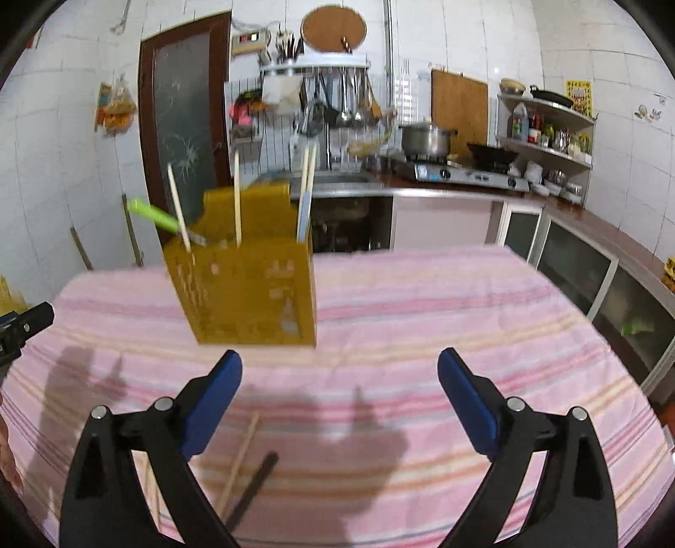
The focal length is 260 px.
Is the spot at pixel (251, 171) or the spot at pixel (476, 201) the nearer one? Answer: The spot at pixel (476, 201)
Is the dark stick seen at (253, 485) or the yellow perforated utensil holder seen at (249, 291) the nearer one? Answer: The dark stick
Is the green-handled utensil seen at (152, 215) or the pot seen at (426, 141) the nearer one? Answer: The green-handled utensil
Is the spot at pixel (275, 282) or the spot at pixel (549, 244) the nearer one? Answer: The spot at pixel (275, 282)
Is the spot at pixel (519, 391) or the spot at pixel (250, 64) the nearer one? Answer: The spot at pixel (519, 391)
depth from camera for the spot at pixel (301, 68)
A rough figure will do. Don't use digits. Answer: One thousand thirty-six millimetres
